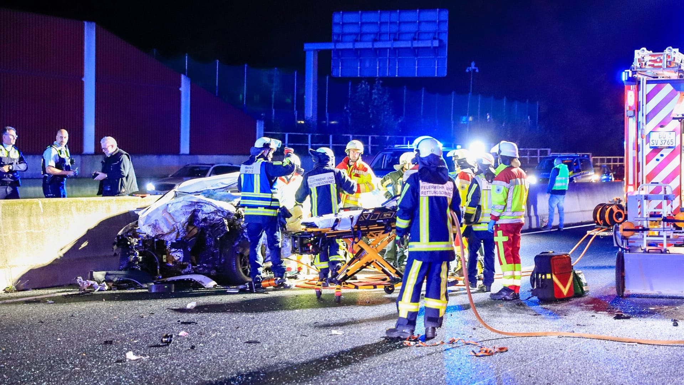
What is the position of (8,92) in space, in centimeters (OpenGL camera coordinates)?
(-1301, 388, -2891)

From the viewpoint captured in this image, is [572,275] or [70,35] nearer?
[572,275]

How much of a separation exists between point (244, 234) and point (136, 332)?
2.90 metres

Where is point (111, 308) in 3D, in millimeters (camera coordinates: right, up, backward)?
(-2498, -1254, -8039)

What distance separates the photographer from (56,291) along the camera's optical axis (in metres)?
9.13

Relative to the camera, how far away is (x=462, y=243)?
7043mm

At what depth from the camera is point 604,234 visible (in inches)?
648

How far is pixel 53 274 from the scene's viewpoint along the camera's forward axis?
9492 millimetres

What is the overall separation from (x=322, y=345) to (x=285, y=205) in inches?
152

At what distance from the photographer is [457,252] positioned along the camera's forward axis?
10539 millimetres

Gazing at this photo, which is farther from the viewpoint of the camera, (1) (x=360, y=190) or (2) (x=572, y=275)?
(1) (x=360, y=190)

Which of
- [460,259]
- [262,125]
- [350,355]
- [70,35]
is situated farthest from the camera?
[262,125]

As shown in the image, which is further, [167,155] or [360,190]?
[167,155]

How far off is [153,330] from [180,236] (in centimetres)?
249

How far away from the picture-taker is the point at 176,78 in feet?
112

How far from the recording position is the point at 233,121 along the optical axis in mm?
36562

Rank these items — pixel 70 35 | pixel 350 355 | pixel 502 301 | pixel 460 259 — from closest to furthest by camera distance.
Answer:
pixel 350 355 → pixel 502 301 → pixel 460 259 → pixel 70 35

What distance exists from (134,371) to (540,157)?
4202 cm

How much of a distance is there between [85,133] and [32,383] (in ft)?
88.9

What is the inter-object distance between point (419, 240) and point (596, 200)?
15620 millimetres

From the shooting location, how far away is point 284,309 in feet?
26.5

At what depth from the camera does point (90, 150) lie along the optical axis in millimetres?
30828

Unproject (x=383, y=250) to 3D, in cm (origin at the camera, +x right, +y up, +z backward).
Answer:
(63, -86, -1107)
